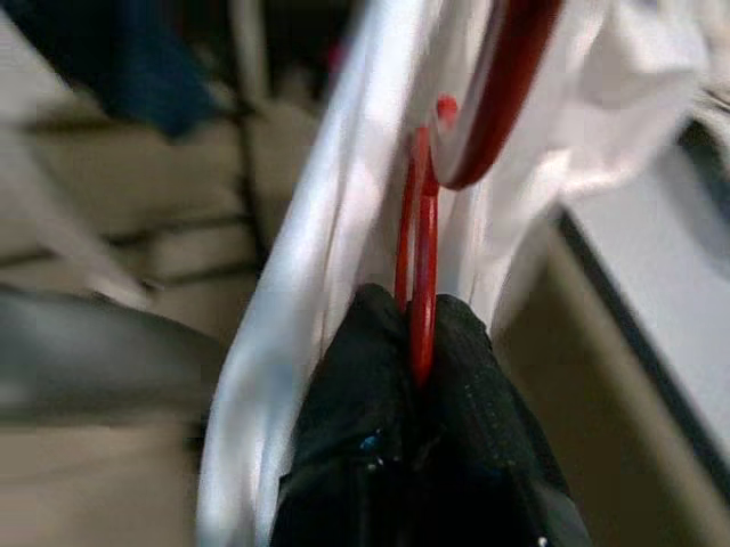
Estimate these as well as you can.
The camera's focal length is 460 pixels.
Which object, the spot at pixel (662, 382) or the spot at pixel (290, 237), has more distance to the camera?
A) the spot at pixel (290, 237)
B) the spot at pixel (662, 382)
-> B
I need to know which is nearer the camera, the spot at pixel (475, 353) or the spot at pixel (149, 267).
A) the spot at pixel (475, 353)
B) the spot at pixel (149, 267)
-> A
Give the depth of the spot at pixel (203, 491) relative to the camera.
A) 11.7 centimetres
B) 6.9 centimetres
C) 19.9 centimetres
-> B
